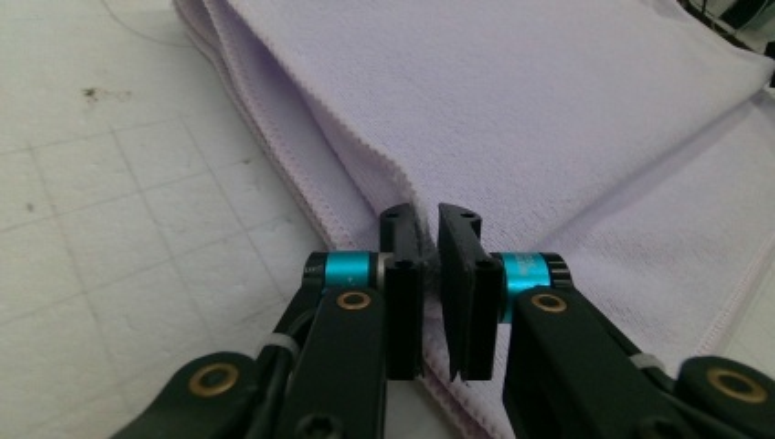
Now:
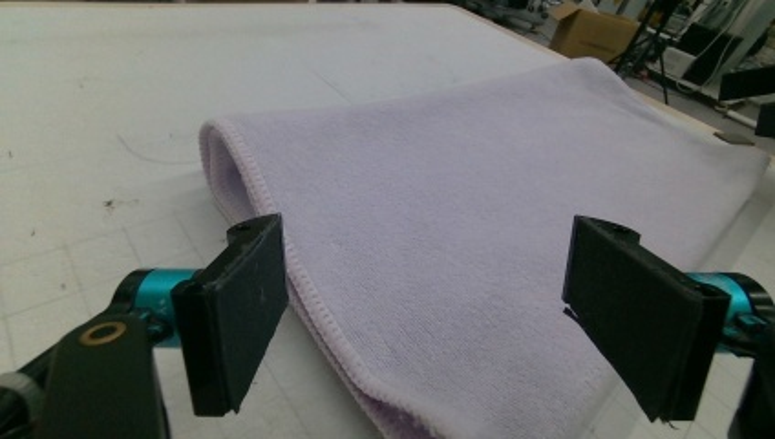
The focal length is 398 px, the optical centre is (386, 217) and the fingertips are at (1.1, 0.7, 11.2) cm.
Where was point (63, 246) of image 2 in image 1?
[26, 147]
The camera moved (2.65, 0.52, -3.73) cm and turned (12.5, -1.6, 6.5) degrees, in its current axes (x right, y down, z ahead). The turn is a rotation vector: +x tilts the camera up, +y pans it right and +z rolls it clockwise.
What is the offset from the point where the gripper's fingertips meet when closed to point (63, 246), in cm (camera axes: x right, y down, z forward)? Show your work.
Same point in image 1: (26, 147)
Lens distortion: small
Without the rotation = (26, 147) rotated by (-12.5, 1.6, -6.5) degrees = (46, 274)
Parallax in y = 274 - 246 = 28 px
Pixels from centre = 274 - 217 = 57 px
Depth = (focal length * move down - pixels from centre * move ahead) / parallax = (398 * 0.52 - 57 * (-3.73)) / 28 = (206.96 - (-212.61)) / 28 = 419.57 / 28 = 15.0 cm
Right of the camera: about -12.4 cm
Down from the camera: about 1.1 cm
From the fingertips = (right, down, depth) - fingertips = (-12.4, 1.1, 15.0) - (1.1, 0.7, 11.2) = (-13.5, 0.4, 3.8) cm
Between the fingers? no
